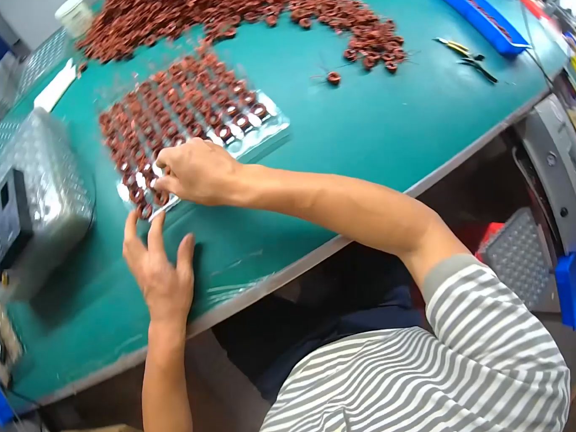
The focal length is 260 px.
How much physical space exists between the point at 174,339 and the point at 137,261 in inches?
4.42

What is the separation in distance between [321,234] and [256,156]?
0.151 m

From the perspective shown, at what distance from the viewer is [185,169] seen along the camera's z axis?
0.267 meters

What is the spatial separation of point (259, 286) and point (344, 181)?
7.14 inches

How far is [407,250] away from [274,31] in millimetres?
506

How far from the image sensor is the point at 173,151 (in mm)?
275

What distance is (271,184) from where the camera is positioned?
276 millimetres

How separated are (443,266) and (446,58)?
556 millimetres

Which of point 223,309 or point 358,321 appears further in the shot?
point 358,321

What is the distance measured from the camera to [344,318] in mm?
482

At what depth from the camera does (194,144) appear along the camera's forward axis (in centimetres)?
27.6

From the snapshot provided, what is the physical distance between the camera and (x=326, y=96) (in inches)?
16.61

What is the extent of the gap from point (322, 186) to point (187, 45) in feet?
1.379

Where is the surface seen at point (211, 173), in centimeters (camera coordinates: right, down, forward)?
(-8.2, -4.6, 26.8)

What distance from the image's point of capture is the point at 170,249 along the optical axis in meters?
0.331

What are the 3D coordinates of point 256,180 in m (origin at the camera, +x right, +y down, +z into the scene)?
(-0.035, -0.039, 0.280)

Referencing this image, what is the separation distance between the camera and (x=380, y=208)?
0.884 feet

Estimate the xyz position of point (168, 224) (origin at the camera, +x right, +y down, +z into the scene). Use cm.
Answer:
(-17.1, 1.2, 34.3)

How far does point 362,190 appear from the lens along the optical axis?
0.277 meters
